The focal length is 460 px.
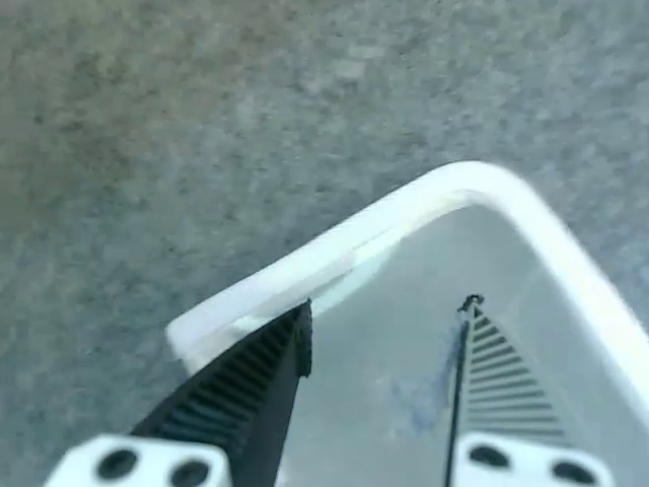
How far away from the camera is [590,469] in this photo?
69 millimetres

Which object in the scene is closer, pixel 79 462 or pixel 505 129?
pixel 79 462

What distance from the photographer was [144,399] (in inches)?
11.27

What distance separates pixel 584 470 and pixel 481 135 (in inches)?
8.60

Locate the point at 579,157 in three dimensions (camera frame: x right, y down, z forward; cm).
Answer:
(13.4, -4.6, 24.0)

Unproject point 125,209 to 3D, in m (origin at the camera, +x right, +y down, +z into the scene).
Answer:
(-0.142, -0.025, 0.328)

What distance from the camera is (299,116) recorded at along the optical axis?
0.988 feet

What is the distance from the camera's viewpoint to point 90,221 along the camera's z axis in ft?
1.09

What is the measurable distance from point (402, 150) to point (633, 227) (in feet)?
0.41

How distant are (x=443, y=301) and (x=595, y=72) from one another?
15.1 centimetres

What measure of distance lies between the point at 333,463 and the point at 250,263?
0.12 m

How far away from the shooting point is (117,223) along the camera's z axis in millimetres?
327

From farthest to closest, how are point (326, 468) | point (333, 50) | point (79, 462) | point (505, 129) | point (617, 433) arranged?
point (333, 50)
point (505, 129)
point (326, 468)
point (617, 433)
point (79, 462)

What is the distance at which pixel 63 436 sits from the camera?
0.980ft

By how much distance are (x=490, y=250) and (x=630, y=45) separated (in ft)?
0.46

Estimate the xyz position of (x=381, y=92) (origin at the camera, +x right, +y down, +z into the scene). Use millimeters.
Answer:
(36, -95, 286)

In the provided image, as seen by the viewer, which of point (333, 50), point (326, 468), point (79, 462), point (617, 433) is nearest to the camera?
point (79, 462)

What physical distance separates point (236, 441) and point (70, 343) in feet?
0.92

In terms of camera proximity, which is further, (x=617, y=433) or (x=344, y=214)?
(x=344, y=214)

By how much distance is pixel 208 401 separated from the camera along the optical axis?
0.09m

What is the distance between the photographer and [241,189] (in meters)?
0.30

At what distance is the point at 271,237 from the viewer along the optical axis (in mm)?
286

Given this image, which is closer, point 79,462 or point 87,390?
point 79,462
